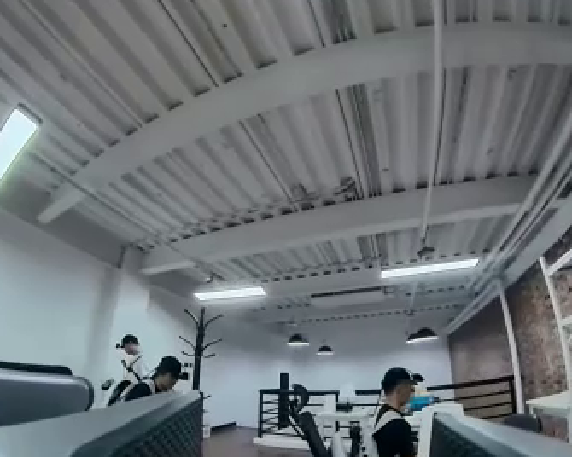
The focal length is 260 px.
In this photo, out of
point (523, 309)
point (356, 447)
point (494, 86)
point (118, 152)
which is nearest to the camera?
point (356, 447)

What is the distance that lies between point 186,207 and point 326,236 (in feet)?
5.104

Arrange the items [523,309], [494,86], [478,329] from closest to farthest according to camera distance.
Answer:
[494,86] → [523,309] → [478,329]

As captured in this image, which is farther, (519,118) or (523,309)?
(523,309)

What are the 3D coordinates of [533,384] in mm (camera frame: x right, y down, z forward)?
(3184, 1880, 2025)

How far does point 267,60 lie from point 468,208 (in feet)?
6.720

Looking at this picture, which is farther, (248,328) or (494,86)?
(248,328)

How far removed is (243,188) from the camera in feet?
8.360

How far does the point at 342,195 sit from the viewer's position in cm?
256.4

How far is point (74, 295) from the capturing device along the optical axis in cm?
266.7

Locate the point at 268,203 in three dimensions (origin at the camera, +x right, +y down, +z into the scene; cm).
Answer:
(-18.0, -26.3, 274.2)

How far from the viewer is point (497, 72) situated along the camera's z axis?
4.288 feet

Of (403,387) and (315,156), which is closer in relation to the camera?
(403,387)

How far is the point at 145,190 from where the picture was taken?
255.2cm

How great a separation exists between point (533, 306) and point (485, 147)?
7.146 feet

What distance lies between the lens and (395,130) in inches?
73.58

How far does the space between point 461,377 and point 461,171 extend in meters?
3.860

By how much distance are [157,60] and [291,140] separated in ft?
3.604

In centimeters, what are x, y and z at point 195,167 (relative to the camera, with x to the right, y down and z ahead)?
(-81.5, -55.8, 230.9)

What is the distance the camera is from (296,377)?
15.010ft

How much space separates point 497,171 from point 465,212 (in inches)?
22.18

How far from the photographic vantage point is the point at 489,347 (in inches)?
139.79

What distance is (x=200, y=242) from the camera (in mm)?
3188
